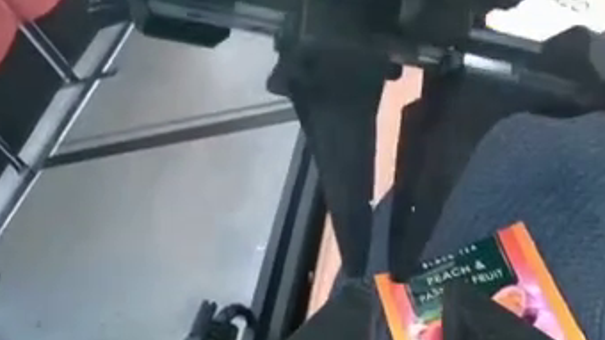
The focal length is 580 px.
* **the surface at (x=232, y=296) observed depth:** 138.7 centimeters
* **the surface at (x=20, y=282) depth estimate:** 178.2 centimeters
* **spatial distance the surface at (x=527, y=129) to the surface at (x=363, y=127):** 12.4 centimeters
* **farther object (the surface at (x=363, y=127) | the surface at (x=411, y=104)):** the surface at (x=411, y=104)
